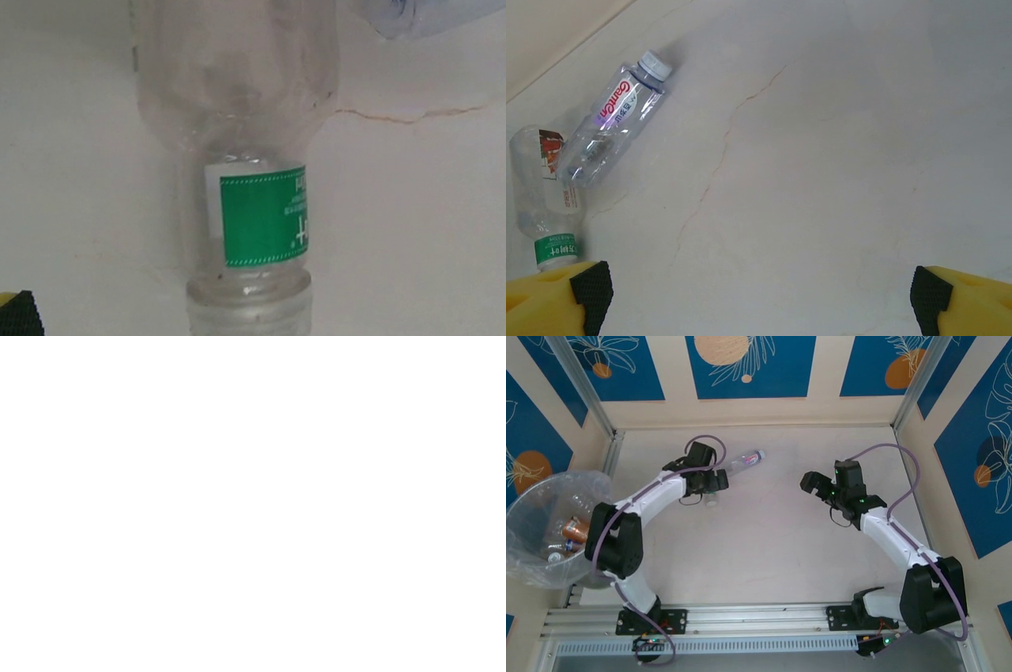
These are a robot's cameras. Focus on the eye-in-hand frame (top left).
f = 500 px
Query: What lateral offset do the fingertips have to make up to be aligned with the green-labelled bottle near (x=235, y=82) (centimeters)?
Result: Left: 1.2 centimeters.
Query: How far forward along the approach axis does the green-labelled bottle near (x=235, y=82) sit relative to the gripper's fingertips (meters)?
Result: 0.060 meters.
